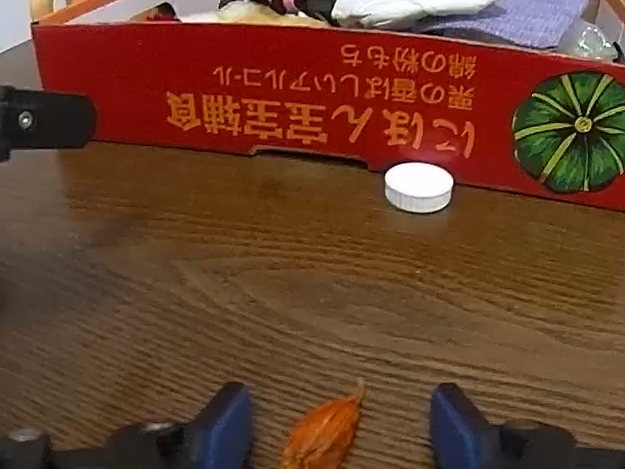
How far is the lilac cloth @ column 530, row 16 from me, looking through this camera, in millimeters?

around 289 mm

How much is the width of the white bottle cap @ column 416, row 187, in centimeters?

around 2.9 cm

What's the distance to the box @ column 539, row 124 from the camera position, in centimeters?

around 25.4 cm

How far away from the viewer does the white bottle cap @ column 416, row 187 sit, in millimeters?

around 264 mm

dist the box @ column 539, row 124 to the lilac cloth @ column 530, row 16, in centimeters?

around 7.5 cm

